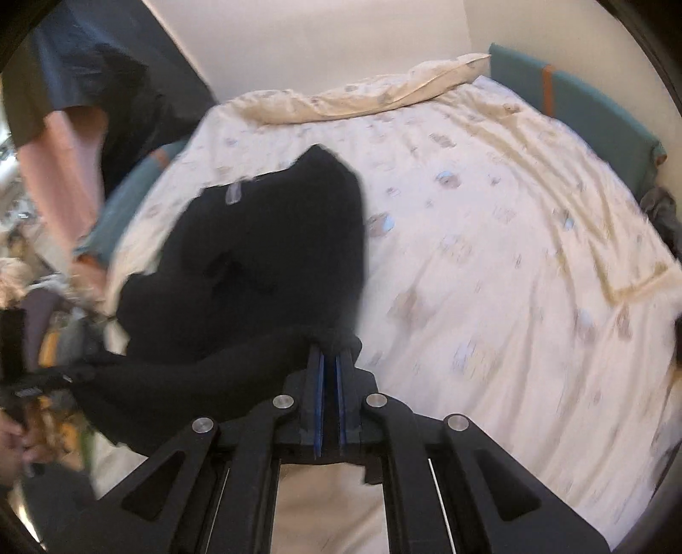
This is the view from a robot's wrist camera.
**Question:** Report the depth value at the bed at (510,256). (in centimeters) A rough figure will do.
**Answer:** Roughly 34 centimeters.

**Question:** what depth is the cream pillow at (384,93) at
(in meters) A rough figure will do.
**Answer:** Roughly 0.70 meters.

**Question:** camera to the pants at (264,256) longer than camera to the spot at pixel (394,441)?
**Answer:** Yes.

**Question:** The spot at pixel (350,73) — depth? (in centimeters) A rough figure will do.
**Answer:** Roughly 109 centimeters.

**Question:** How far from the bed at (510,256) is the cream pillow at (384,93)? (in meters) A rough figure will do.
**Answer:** Roughly 0.70 meters.

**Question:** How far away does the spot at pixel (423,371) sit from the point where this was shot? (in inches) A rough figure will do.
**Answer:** Roughly 11 inches.

